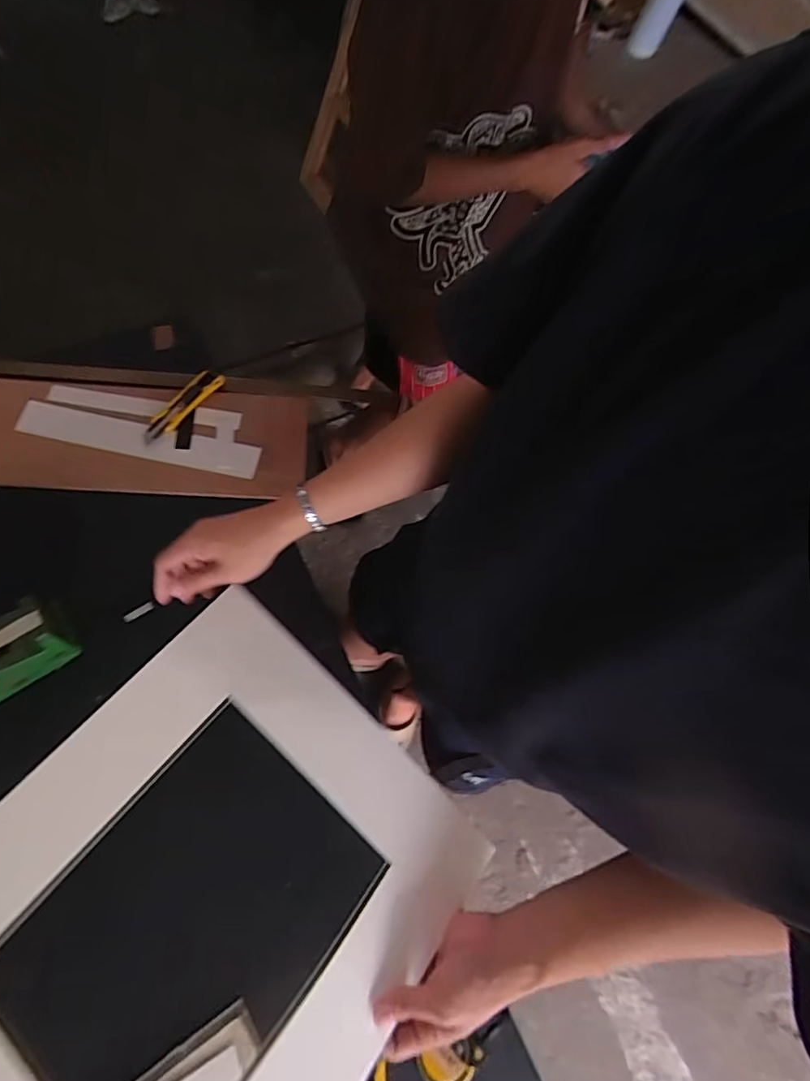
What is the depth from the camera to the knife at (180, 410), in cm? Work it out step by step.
Edge pixels: (145, 441), (216, 374)
Actual size across the view ~ 15.1 cm
Size in the image = sqrt((216 - 145)**2 + (441 - 374)**2) = 98 px
Focal length ~ 540 px
Depth = focal length * actual size / size in the image = 540 * 15.1 / 98 = 83.2 cm
